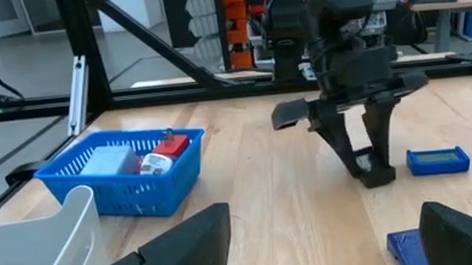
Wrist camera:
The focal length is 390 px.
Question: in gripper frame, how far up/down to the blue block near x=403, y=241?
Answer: down 12.4 cm

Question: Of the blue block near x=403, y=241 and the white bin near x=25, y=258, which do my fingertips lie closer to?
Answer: blue block

